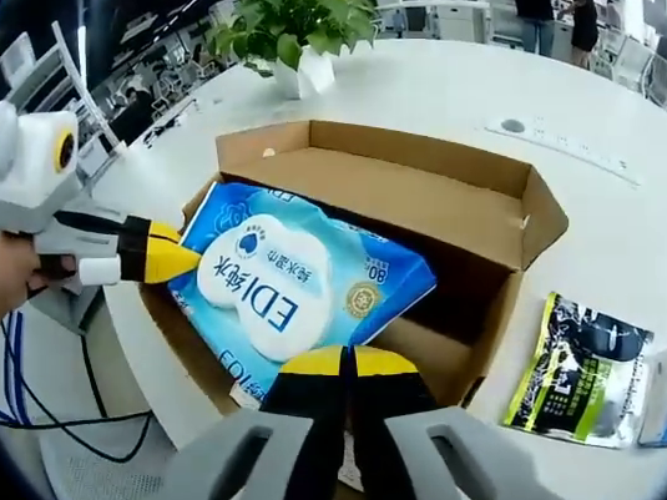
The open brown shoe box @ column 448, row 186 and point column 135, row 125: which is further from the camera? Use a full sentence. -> Depth comparison of the open brown shoe box @ column 448, row 186 and point column 135, row 125: the farther is point column 135, row 125.
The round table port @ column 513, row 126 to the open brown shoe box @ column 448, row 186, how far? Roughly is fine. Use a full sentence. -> Measured point to point, the round table port @ column 513, row 126 and the open brown shoe box @ column 448, row 186 are 9 in apart.
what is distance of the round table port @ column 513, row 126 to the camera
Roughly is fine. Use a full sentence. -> The depth of the round table port @ column 513, row 126 is 12 in.
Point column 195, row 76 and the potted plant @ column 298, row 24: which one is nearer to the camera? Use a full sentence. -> Of point column 195, row 76 and the potted plant @ column 298, row 24, the lower depth value goes to the potted plant @ column 298, row 24.
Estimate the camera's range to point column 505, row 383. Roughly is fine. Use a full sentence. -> From where the picture was taken, point column 505, row 383 is about 6 in away.
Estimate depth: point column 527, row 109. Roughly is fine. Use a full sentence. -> From the lens, point column 527, row 109 is about 13 in away.
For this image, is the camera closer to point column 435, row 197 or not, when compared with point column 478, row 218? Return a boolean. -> false
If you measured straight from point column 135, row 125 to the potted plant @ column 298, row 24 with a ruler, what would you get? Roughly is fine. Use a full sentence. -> The direct distance between point column 135, row 125 and the potted plant @ column 298, row 24 works out to 96 in.
